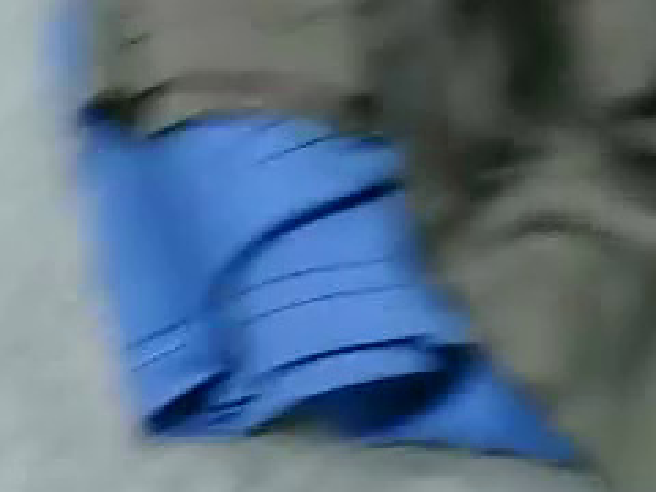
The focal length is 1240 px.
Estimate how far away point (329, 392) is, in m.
0.282
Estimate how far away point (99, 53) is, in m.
0.284
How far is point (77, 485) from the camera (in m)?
0.274
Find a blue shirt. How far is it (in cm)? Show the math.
Pixel: (263, 280)
Opposite edges: (315, 422), (337, 133)
Size in pixels = sqrt((337 - 315)^2 + (422 - 133)^2) = 290 px
Physical size ≈ 6.5 cm
Depth = focal length * physical size / size in pixels = 1240 * 6.5 / 290 = 27.8 cm
